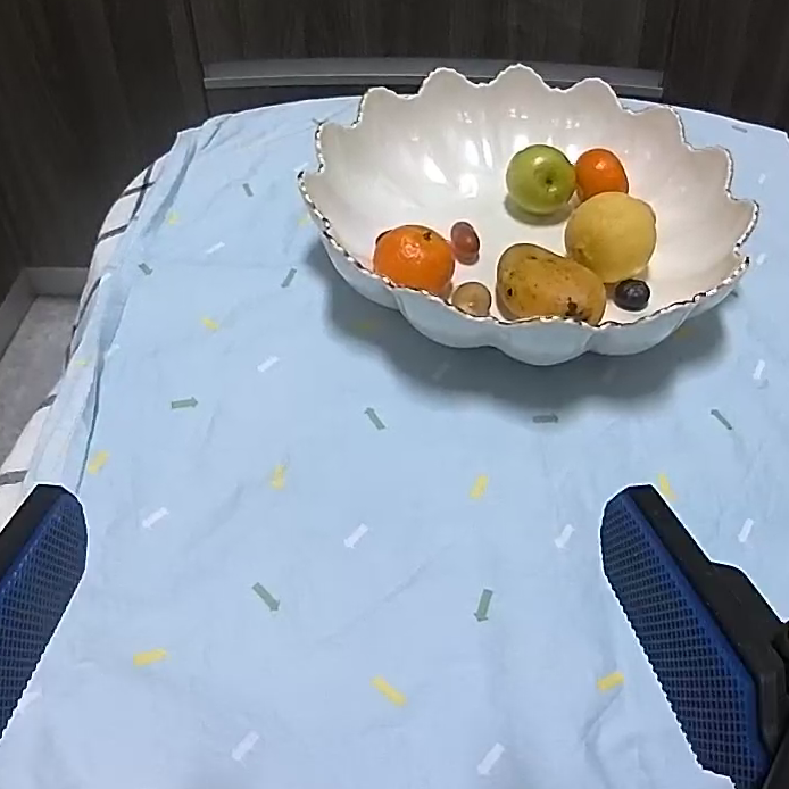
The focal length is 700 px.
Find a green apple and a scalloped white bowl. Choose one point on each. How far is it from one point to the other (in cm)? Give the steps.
Green apple: at (537, 177), depth ~ 44.9 cm
Scalloped white bowl: at (423, 156), depth ~ 50.3 cm
Difference across the image ~ 7.4 cm
Depth difference = 50.3 - 44.9 = 5.4 cm
Distance = sqrt(difference across the image**2 + depth difference**2) = sqrt(7.4**2 + 5.4**2) = 9.2 cm
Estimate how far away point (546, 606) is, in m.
0.276
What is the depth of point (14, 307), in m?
1.083
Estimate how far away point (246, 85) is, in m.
0.856
